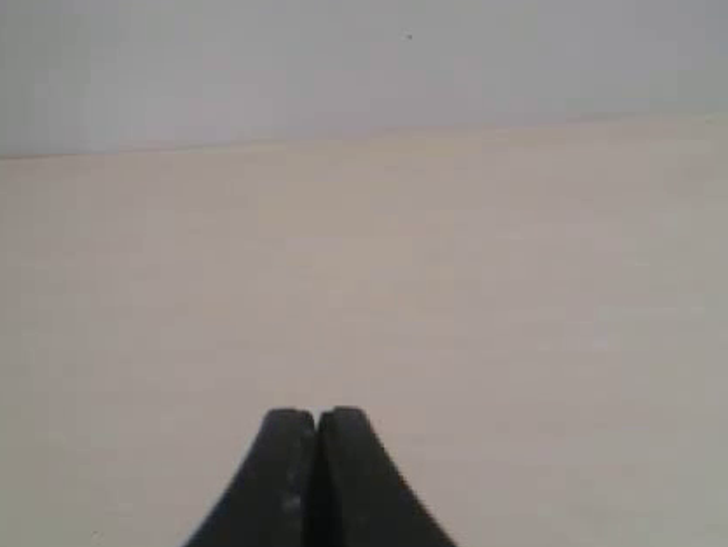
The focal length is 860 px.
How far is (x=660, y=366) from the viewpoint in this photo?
44.5cm

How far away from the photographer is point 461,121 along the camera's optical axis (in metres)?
0.715

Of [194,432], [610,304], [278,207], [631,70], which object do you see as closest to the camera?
[194,432]

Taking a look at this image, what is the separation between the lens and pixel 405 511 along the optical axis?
9.1 cm

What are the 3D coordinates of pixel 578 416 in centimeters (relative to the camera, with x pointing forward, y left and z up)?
(41.3, -10.0, -6.6)

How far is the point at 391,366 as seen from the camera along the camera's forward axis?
0.444 metres

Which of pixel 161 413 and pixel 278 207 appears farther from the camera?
pixel 278 207

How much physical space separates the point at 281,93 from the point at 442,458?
0.385 m

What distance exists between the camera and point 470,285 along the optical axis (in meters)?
0.507

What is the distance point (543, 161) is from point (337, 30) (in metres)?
0.186

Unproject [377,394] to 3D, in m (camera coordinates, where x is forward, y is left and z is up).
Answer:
(0.426, -0.007, -0.059)

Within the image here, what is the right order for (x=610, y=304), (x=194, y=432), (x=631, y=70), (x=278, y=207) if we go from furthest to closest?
(x=631, y=70) → (x=278, y=207) → (x=610, y=304) → (x=194, y=432)

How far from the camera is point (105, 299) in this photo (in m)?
0.499

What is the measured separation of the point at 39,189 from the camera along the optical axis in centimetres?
61.7

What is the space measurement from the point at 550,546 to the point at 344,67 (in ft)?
1.420

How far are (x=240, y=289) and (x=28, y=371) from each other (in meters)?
0.126

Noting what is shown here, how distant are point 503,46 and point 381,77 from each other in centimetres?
9.9

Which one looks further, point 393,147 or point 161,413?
point 393,147

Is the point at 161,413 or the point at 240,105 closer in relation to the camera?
the point at 161,413

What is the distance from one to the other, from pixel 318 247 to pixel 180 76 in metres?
0.219

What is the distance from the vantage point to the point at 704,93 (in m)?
0.725

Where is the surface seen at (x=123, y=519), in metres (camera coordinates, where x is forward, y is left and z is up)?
(0.361, 0.101, -0.103)

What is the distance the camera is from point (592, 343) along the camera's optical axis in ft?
1.511
